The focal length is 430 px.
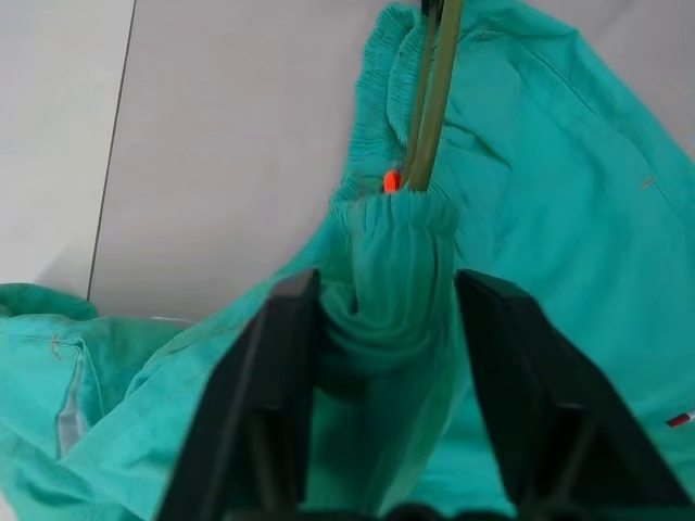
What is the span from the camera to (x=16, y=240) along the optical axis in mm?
274

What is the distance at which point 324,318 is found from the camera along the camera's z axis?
0.285 feet

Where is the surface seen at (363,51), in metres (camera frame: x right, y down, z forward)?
(0.009, -0.130, 0.264)

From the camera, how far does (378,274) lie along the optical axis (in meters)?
0.087

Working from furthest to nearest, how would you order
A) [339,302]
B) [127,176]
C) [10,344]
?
[127,176], [10,344], [339,302]

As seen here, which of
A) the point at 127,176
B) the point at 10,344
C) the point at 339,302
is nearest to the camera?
the point at 339,302

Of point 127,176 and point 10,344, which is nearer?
point 10,344

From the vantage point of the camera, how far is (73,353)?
0.642 ft

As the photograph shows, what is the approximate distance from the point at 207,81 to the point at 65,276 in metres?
0.153

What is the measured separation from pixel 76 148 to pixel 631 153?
13.31 inches

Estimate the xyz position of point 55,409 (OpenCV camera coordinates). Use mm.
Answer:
(-135, 69, 194)

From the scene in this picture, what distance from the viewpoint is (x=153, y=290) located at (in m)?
0.251

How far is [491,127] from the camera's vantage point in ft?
0.804

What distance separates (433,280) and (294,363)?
0.111 ft

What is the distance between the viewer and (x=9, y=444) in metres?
0.207

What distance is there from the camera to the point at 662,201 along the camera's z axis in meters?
0.219

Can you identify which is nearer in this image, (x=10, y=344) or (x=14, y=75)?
(x=10, y=344)

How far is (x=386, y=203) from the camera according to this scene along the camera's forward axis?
0.293 ft

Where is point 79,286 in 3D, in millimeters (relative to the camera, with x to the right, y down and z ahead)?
(-165, 16, 259)

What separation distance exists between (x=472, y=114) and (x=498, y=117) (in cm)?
1.6

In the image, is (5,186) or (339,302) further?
(5,186)

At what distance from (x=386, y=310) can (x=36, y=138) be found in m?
0.316

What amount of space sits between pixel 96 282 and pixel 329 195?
152 mm
